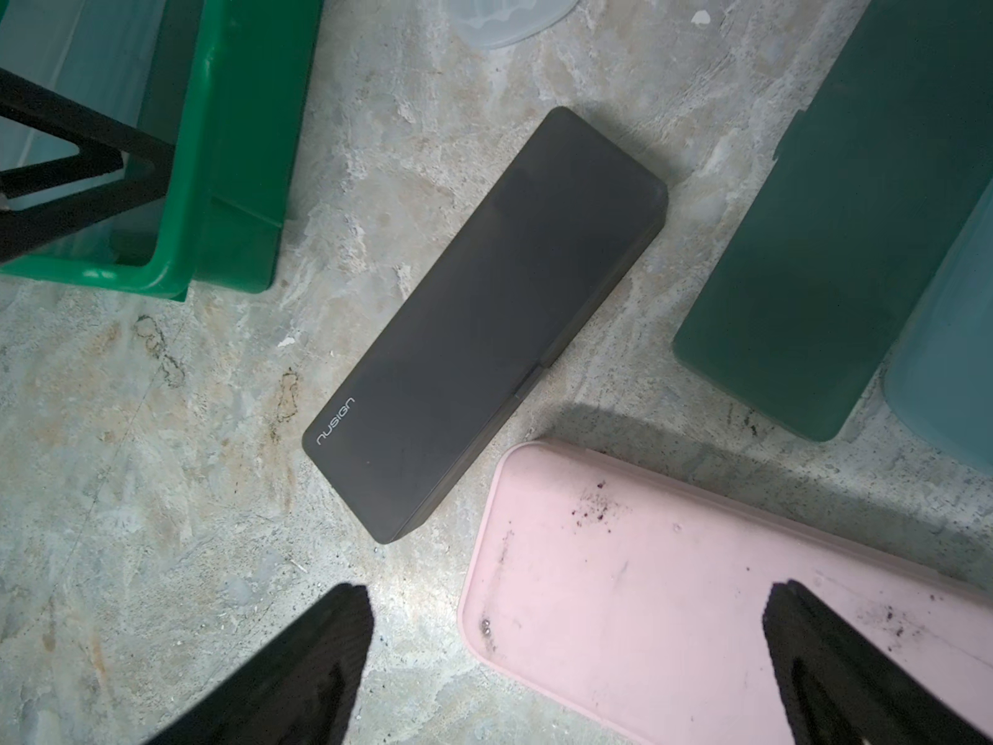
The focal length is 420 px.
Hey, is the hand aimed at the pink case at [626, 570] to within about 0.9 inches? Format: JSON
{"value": false}
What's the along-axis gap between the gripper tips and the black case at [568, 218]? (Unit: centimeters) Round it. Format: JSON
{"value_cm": 13}
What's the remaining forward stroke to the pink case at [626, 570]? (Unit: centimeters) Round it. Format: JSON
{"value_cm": 5}
